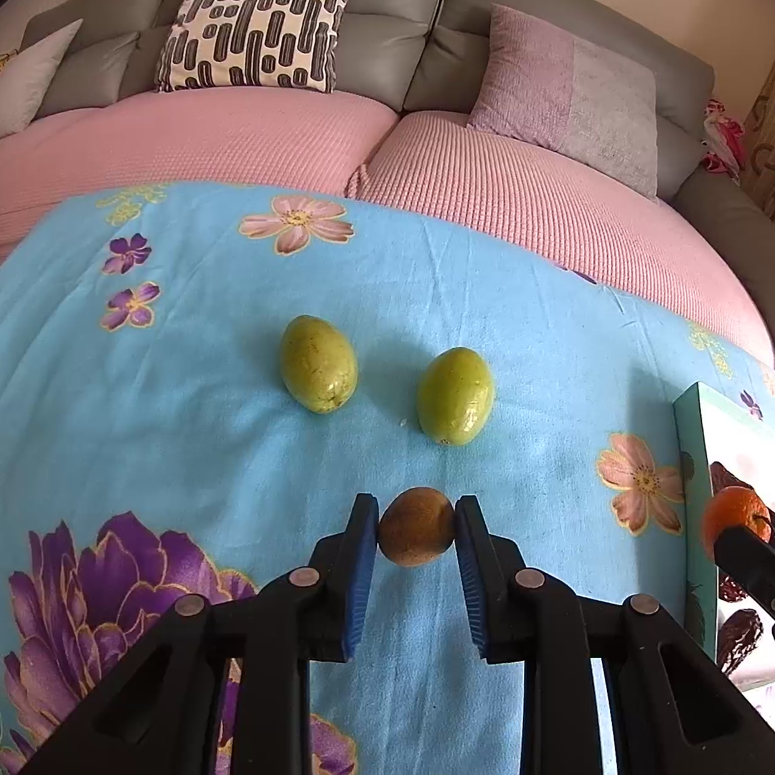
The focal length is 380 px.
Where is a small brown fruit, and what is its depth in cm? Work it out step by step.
Pixel: (415, 535)
Edge pixels: (414, 487), (418, 566)
Apparent size = sqrt((418 - 414)**2 + (566 - 487)**2) = 79 px
Real size ~ 2.5 cm
Depth = focal length * real size / apparent size = 380 * 2.5 / 79 = 12.0 cm
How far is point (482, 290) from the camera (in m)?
0.265
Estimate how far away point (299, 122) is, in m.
0.410
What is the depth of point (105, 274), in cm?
19.1
